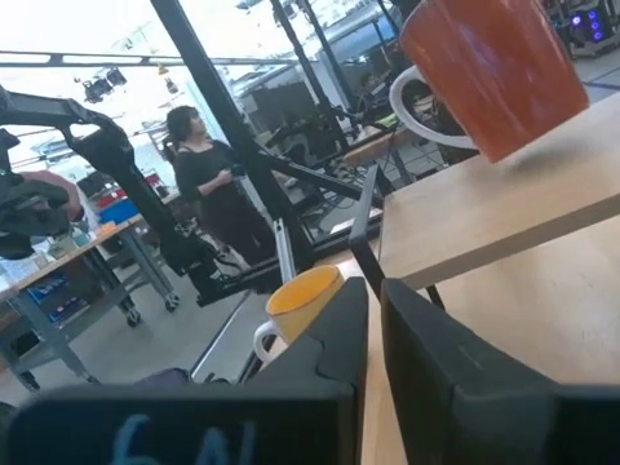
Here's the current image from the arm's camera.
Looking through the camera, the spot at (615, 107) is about 316 millimetres away.
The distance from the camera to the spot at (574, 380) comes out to 290 millimetres.
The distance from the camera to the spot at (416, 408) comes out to 80 millimetres.
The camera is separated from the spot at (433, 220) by 301 millimetres.
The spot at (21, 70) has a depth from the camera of 3814 millimetres.
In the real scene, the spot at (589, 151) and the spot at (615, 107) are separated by 85 millimetres, point to point.
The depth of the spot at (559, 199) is 234 millimetres.
